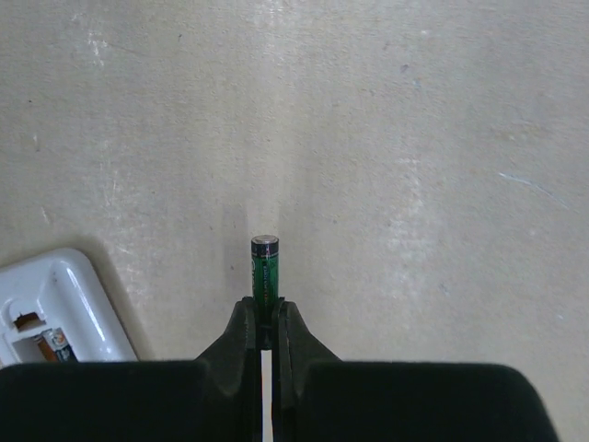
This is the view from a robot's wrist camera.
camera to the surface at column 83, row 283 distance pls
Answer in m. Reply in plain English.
The z-distance from the camera to the surface at column 83, row 283 is 0.153m.

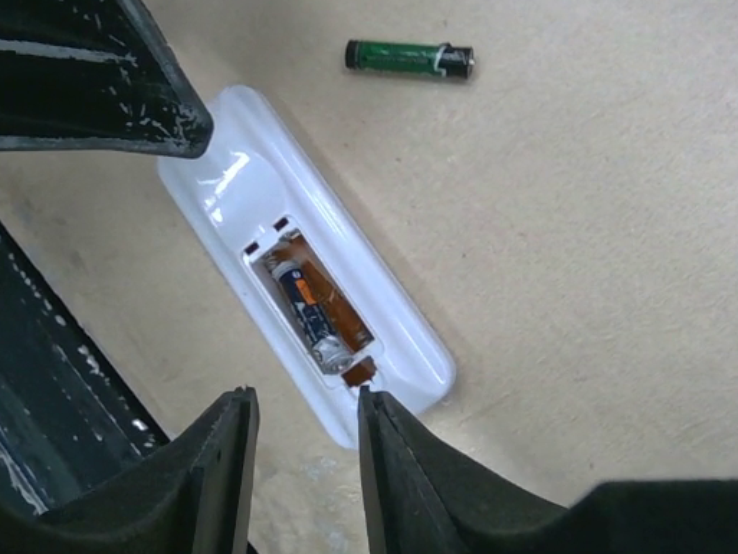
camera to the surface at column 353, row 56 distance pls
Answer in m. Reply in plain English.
The z-distance from the camera to the surface at column 353, row 56 is 0.214m.

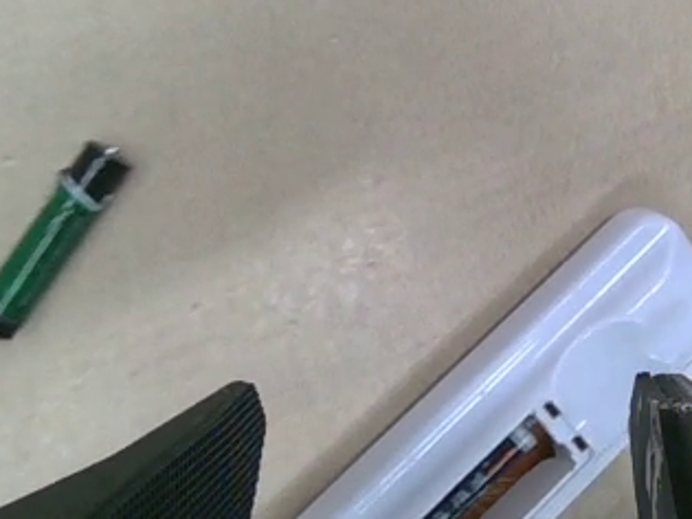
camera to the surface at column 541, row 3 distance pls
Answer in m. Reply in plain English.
The z-distance from the camera to the surface at column 541, row 3 is 0.220m.

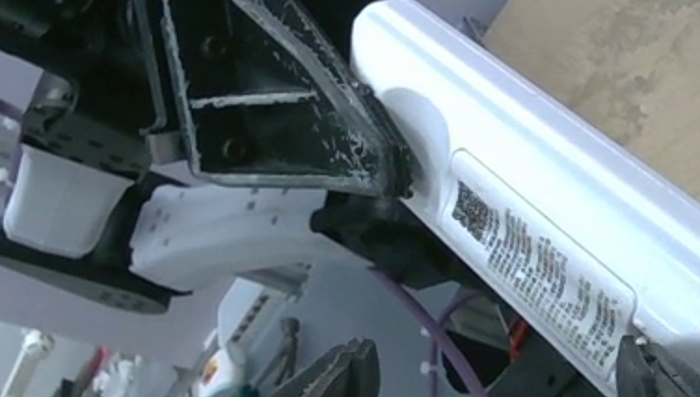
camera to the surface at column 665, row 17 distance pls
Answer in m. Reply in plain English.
The z-distance from the camera to the surface at column 665, row 17 is 0.488m.

